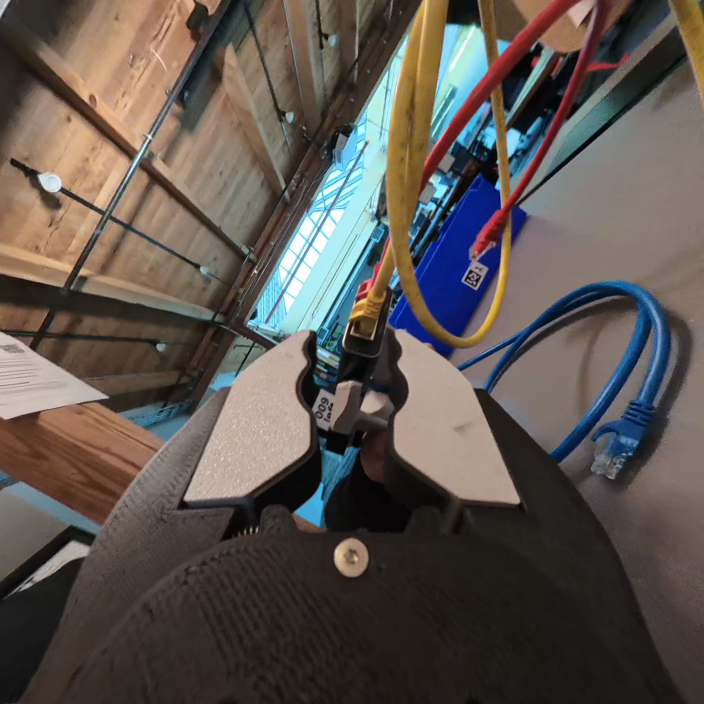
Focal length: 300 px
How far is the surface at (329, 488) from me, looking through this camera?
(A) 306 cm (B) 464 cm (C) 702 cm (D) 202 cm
(B) 464 cm
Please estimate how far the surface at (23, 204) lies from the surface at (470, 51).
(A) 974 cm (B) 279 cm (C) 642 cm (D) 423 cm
(C) 642 cm
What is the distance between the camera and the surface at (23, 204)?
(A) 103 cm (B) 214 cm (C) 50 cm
(B) 214 cm
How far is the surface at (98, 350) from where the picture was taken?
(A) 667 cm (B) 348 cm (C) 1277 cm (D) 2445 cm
(B) 348 cm
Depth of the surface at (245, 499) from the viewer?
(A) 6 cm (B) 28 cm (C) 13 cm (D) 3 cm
(A) 6 cm
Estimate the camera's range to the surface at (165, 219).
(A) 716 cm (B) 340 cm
(B) 340 cm
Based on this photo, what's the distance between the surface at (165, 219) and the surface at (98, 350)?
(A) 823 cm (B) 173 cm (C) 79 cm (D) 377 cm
(B) 173 cm
